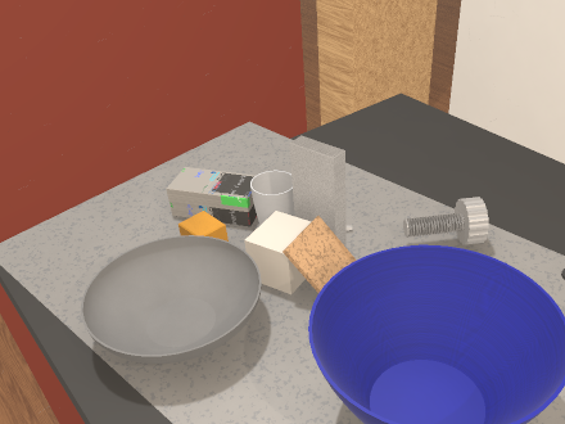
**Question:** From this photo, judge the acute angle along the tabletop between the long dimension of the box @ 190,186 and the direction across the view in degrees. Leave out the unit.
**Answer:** 19

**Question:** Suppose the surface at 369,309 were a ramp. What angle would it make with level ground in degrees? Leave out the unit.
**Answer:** 64

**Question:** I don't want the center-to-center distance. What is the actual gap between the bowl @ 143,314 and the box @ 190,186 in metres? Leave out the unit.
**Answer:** 0.077

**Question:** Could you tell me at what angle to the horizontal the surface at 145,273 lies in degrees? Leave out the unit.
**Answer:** 40

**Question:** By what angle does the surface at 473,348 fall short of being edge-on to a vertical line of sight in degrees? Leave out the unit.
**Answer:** 29

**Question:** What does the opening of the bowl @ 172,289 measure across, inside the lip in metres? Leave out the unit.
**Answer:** 0.152

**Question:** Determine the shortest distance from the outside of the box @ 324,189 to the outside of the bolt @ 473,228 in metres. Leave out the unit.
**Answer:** 0.062

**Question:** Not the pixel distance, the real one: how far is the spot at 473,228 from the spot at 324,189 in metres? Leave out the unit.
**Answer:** 0.156

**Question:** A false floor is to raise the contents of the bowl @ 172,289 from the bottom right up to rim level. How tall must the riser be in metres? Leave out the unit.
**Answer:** 0.040

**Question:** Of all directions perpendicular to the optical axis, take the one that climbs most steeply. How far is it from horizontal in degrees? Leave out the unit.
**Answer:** 55

